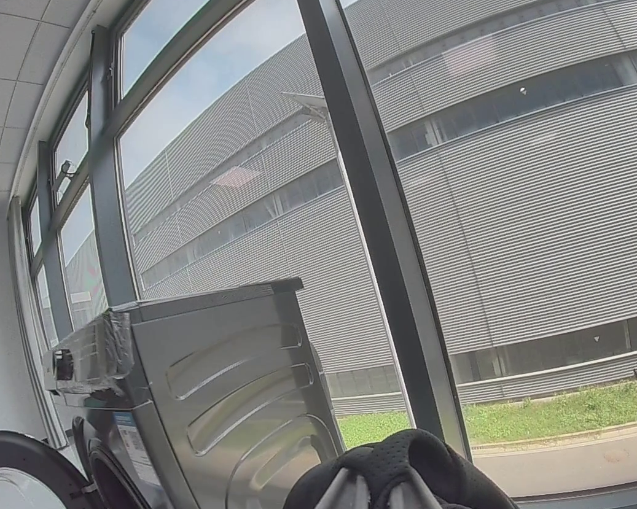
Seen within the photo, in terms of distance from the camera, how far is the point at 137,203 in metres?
1.617

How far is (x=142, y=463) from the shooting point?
339mm

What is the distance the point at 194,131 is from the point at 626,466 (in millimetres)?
1890

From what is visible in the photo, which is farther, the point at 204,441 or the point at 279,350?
the point at 279,350

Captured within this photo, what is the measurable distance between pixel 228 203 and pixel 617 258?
46.47 inches

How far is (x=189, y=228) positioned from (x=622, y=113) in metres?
1.472

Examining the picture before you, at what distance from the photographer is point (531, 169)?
601 mm

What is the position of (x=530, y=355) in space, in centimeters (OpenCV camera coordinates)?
(49.5, 23.1, 62.1)

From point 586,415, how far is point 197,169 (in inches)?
61.25

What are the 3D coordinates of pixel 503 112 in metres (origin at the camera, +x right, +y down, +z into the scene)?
(0.407, -0.338, 0.628)

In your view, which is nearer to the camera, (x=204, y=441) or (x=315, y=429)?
(x=204, y=441)

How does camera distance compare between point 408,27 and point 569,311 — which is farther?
point 408,27

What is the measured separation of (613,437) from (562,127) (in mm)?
771

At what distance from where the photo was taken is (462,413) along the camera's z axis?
720mm

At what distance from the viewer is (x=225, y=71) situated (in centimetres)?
120.2

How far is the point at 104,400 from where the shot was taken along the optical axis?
37.4cm

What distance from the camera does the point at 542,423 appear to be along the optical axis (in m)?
0.603

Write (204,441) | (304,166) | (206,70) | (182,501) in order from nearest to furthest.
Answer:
(182,501) < (204,441) < (304,166) < (206,70)

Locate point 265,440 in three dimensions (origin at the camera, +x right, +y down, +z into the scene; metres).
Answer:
(-0.095, 0.300, 0.471)

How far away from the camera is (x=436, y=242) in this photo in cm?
72.4

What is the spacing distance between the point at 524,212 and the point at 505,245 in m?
0.087

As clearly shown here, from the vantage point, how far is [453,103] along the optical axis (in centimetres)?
68.9

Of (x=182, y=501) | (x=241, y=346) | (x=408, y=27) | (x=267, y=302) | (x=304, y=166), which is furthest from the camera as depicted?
(x=304, y=166)
